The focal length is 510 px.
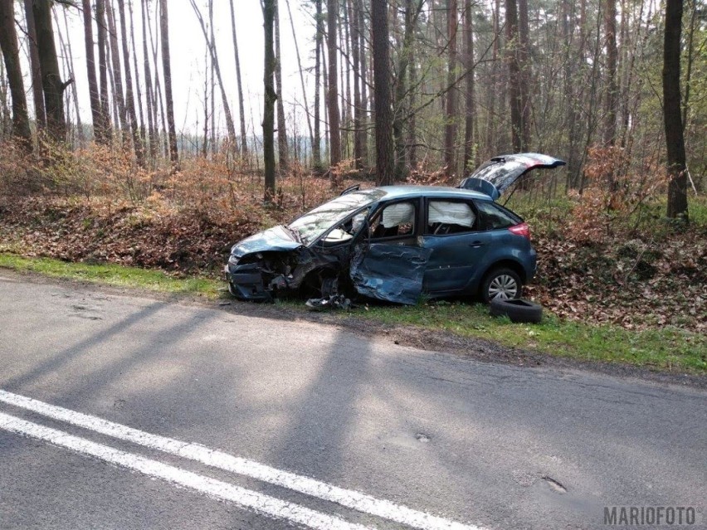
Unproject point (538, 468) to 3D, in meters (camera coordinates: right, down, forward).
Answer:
(1.21, 1.32, 3.35)

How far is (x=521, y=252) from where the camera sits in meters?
8.29

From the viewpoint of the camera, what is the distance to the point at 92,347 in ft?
17.6

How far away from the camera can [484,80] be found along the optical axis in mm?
26984

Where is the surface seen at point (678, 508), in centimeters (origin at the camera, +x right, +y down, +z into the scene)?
(188, 141, 298)

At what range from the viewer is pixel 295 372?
16.0ft

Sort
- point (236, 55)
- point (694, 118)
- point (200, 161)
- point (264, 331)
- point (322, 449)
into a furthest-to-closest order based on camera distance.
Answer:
point (236, 55) → point (694, 118) → point (200, 161) → point (264, 331) → point (322, 449)

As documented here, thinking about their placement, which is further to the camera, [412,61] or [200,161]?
[412,61]

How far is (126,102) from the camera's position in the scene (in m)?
27.5

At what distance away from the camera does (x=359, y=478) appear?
10.3ft

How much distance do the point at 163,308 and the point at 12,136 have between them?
1297 cm

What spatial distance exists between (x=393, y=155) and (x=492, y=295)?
5.67 m

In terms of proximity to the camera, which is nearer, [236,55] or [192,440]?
[192,440]

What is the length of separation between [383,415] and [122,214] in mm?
11597

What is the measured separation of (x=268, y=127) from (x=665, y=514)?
42.5ft

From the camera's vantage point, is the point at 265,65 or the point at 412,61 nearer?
the point at 265,65

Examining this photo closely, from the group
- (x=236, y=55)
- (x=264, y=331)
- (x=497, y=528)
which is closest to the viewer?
(x=497, y=528)

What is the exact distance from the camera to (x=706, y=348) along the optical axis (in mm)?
6406

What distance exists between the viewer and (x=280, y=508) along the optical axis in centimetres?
283

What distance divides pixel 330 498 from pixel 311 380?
180cm

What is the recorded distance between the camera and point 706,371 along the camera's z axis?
18.3 ft

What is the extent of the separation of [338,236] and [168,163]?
34.1ft

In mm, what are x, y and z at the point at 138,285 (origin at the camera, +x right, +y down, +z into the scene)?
(-3744, 361, 8938)
